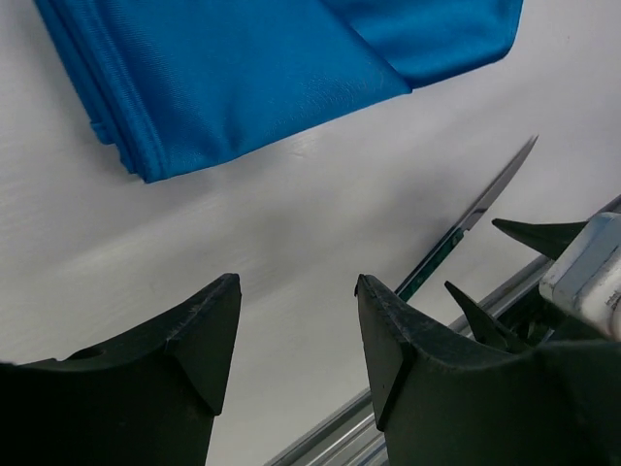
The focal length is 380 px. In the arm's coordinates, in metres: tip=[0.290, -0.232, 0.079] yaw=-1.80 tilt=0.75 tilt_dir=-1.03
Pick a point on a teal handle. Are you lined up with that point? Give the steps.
Teal handle: pixel (444, 247)
Where the gripper would land if lowered vertically: (228, 226)
Gap right in the picture ≈ 0.186 m
Gap up in the picture ≈ -0.059 m
Picture right, in the arm's axes = (cos(yaw), sin(yaw)) = (cos(-1.80), sin(-1.80)) = (-0.227, -0.974)
Picture up, in the arm's axes = (-sin(yaw), cos(yaw)) = (0.974, -0.227)
Move = gap right × picture right + gap up × picture up = 0.186 × (-0.227, -0.974) + (-0.059) × (0.974, -0.227) = (-0.100, -0.168) m
Target = tip + move = (0.290, -0.232) + (-0.100, -0.168) = (0.190, -0.400) m
Length of the move = √((-0.100)² + (-0.168)²) = 0.196 m
Lined up (within 0.02 m)? 0.196 ≥ 0.02, so no
